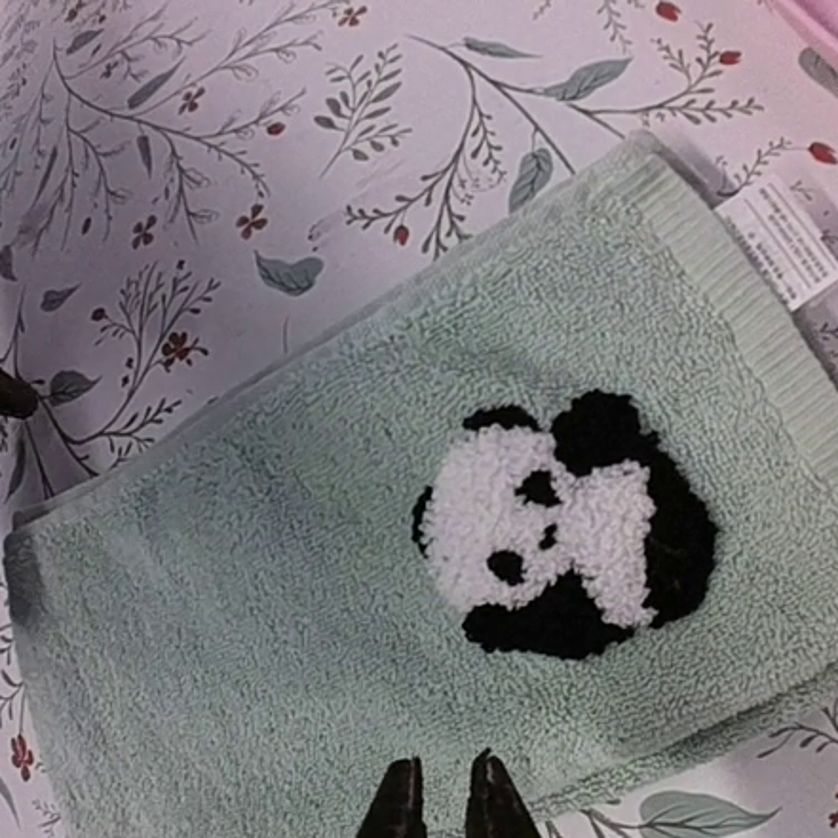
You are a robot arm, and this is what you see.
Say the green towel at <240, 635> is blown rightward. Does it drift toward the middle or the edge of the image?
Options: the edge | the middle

the middle

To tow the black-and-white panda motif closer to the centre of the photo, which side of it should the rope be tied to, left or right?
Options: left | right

left

